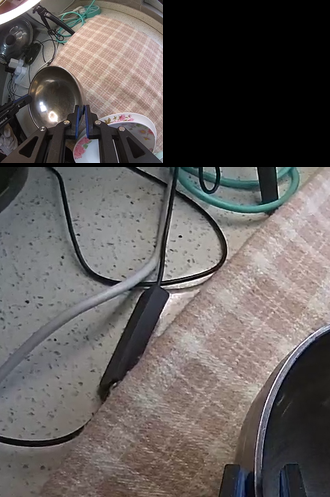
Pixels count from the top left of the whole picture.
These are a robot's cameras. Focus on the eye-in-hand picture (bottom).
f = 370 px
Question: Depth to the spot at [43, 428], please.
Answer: 0.207 m

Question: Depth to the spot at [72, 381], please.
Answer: 0.221 m

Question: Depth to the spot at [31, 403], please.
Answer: 0.211 m

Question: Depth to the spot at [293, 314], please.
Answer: 0.230 m

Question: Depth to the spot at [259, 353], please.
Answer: 0.216 m

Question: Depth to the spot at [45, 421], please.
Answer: 0.208 m

